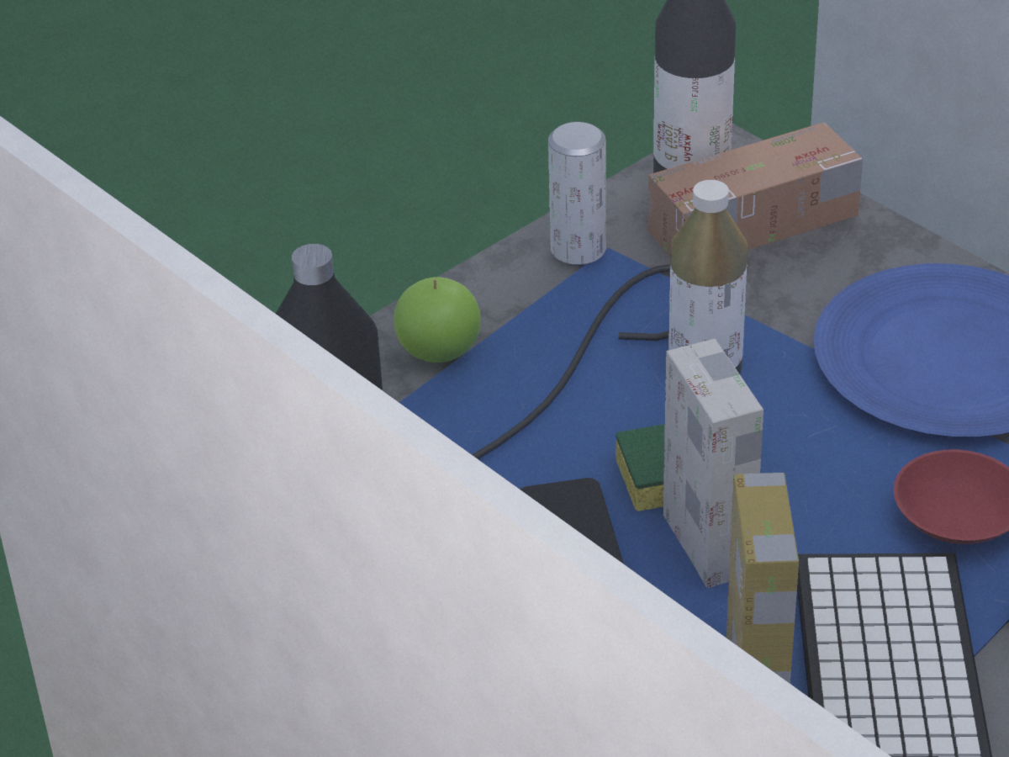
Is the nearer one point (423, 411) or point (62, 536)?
point (62, 536)

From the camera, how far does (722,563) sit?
6.115ft

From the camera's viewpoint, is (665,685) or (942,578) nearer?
(665,685)

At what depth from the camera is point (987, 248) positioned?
2.432 meters

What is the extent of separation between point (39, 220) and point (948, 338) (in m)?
0.885

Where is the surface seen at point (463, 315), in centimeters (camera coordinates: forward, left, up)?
(206.4, 3.6, 5.6)

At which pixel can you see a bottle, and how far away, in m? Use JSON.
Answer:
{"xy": [709, 275], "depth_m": 1.982}

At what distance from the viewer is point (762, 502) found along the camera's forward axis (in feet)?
5.548

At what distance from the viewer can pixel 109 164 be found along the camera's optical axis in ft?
12.274

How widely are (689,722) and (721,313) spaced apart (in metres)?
0.806

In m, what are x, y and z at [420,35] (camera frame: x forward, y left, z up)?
(4.009, 0.145, 0.593)

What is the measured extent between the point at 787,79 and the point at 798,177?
1.715 m

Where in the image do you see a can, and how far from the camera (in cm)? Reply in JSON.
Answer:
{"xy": [578, 193], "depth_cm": 214.8}

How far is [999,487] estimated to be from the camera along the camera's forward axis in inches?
76.27

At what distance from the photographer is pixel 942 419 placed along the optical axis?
2.007 m

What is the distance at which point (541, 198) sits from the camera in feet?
11.923

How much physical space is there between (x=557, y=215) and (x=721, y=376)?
422mm

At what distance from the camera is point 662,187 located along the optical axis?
2.189 meters
